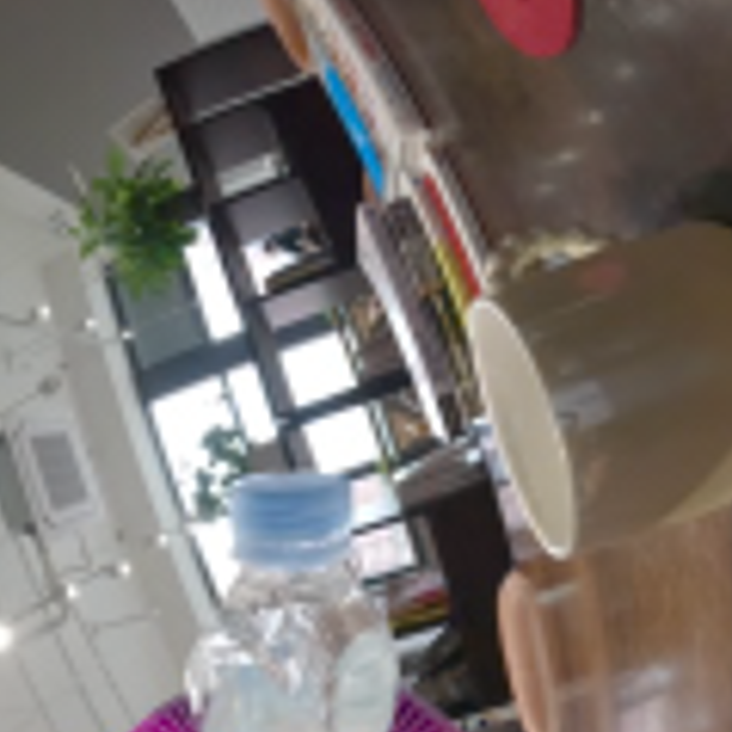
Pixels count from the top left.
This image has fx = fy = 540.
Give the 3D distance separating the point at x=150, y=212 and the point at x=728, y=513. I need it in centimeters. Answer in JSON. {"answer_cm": 194.3}
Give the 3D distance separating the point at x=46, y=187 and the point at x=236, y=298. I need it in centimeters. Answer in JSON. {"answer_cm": 425.8}
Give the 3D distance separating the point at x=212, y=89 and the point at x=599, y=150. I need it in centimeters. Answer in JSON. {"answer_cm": 222.5}
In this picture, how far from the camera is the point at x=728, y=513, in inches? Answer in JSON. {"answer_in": 7.1}
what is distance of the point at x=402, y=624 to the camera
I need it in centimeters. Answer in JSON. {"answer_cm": 155.7}
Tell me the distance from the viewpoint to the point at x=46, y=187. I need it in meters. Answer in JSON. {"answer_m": 4.501}
